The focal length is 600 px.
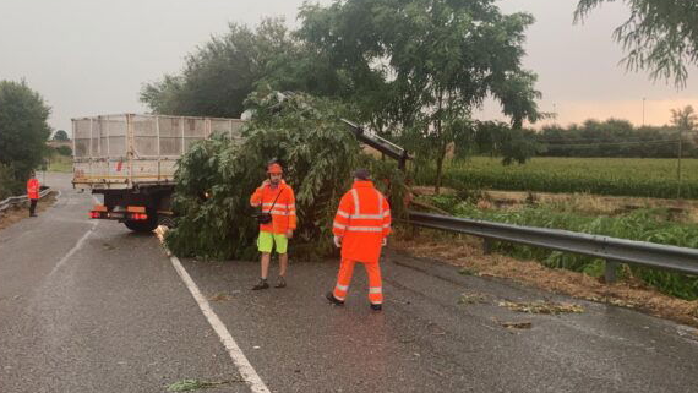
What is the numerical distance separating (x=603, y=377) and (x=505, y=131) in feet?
39.7

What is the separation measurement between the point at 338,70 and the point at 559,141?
59.0 m

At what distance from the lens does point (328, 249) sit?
10.3m

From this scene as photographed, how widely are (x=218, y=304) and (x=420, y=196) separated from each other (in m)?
6.70

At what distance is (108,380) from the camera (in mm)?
4493

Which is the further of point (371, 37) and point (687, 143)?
point (687, 143)

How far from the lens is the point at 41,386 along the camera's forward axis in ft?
14.2

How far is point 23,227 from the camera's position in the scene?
1896 cm

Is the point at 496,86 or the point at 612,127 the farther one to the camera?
the point at 612,127

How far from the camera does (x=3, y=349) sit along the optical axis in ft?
17.1

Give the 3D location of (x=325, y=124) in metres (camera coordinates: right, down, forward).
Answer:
(-0.44, -1.32, 10.89)

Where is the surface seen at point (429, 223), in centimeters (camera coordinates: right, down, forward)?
(154, 51, 1170)

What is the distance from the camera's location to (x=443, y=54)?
48.5ft

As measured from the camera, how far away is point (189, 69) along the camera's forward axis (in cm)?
3079

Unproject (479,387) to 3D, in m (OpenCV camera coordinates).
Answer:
(0.93, 1.37, 4.43)

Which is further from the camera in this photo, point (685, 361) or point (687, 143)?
point (687, 143)

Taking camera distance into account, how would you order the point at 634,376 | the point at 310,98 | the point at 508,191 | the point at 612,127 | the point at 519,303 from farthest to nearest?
the point at 612,127, the point at 508,191, the point at 310,98, the point at 519,303, the point at 634,376

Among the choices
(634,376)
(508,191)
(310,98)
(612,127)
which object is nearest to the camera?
(634,376)

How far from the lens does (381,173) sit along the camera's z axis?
11216mm

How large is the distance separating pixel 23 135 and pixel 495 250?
124 ft

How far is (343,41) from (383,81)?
208 centimetres

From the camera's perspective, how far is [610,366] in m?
4.98

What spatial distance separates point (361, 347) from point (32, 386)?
266 centimetres
